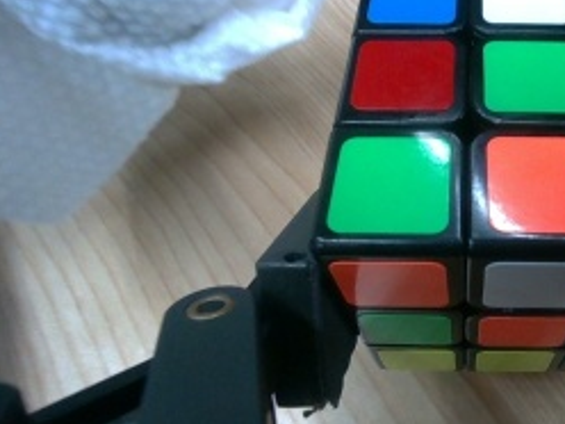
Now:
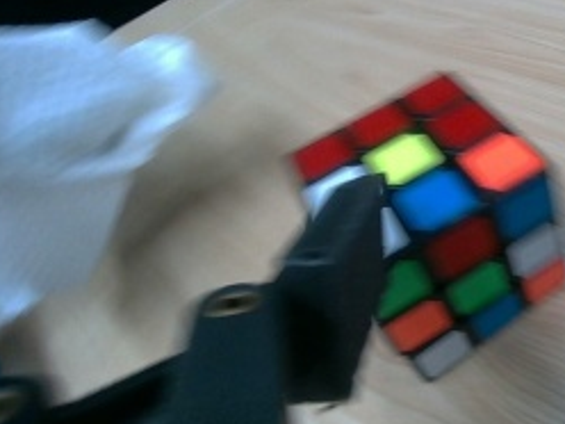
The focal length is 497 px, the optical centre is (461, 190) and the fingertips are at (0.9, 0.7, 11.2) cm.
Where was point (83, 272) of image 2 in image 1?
[92, 191]
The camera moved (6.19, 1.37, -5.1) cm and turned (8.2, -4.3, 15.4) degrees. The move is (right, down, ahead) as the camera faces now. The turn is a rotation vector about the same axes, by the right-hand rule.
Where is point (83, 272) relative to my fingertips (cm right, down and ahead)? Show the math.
Match in image 1: (92, 191)
Lens distortion: small
Corrected for the turn = (92, 191) rotated by (-8.2, 4.3, -15.4) degrees = (161, 351)
Disparity in y = 351 - 272 = 79 px
Pixels from centre = 351 - 190 = 161 px
Depth = (focal length · move down - pixels from centre · move ahead) / disparity = (497 · 1.37 - 161 · (-5.1)) / 79 = (680.89 - (-821.1)) / 79 = 1501.99 / 79 = 19.0 cm
Right of the camera ≈ -14.6 cm
Down from the camera ≈ 3.2 cm
From the fingertips = (right, down, depth) - fingertips = (-14.6, 3.2, 19.0) - (0.9, 0.7, 11.2) = (-15.5, 2.5, 7.8) cm
Would closing now pinch that exact spot? no
